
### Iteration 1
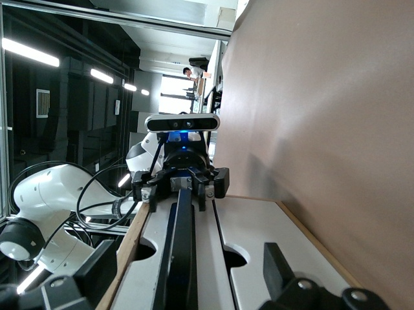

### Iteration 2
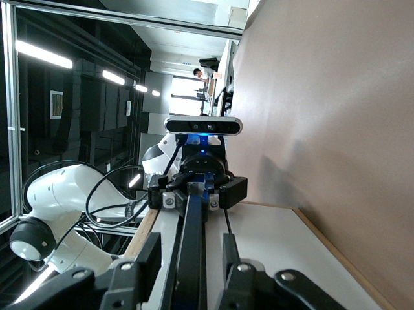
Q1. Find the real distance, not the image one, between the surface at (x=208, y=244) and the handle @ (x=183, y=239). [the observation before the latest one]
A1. 6.8 centimeters.

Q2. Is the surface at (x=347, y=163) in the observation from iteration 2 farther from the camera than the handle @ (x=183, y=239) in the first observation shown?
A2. Yes.

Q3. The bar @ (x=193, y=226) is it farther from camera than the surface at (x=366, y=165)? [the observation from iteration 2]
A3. No.

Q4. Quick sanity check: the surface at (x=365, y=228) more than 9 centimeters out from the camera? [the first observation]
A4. Yes.

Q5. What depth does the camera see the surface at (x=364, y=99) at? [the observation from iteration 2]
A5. 24.9 centimeters.

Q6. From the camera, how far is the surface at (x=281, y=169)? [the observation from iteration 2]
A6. 46.5 centimeters.

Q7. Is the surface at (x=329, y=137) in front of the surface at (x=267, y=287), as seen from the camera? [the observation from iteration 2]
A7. No.

